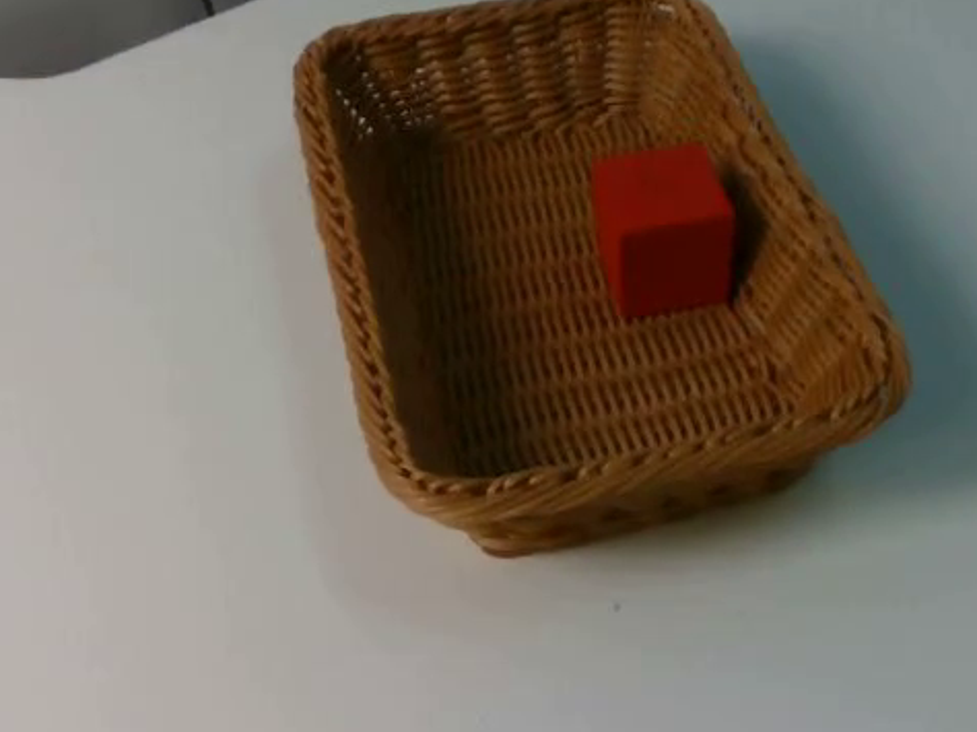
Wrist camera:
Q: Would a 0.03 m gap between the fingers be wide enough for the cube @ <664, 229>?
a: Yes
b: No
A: b
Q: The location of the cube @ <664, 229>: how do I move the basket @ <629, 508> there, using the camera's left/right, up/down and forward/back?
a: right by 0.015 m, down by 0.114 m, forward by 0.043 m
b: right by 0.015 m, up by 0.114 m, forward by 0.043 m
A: b
